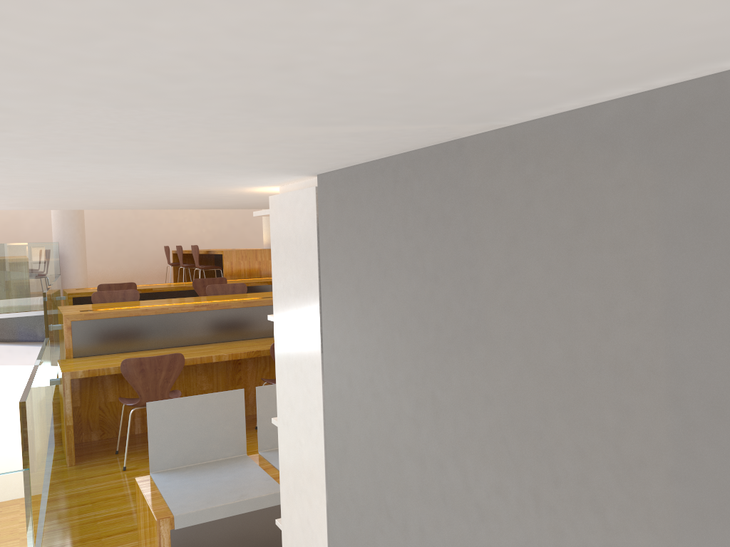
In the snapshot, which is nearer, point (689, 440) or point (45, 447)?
point (689, 440)

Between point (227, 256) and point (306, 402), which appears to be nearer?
point (306, 402)

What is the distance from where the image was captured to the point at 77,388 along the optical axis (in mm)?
4462

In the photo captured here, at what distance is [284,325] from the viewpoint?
73.2 inches

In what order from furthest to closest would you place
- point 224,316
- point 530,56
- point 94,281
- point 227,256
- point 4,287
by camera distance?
point 94,281 > point 227,256 > point 4,287 > point 224,316 > point 530,56

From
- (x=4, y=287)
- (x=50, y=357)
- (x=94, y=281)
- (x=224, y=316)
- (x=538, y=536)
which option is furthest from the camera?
(x=94, y=281)

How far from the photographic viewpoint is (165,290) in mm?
7082

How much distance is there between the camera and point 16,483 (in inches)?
100

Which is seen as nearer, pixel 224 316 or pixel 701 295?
pixel 701 295

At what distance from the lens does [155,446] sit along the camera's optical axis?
2.90 m

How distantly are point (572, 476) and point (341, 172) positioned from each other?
857 mm

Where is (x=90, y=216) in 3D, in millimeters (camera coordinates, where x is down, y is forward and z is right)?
(-977, 10764, -4667)

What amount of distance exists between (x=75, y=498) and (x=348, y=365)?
2.74m

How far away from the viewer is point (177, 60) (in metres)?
0.58

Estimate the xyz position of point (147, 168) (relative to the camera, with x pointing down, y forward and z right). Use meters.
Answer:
(-0.23, 1.37, -0.47)

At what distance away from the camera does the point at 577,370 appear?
875 millimetres

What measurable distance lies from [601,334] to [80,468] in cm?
394

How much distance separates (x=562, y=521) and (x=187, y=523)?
76.0 inches

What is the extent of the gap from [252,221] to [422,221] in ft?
36.8

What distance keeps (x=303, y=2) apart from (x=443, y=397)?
850 mm

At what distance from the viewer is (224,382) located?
4.97m

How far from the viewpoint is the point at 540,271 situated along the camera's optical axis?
927 mm

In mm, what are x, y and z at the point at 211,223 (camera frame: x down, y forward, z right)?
(-934, 11755, -2857)
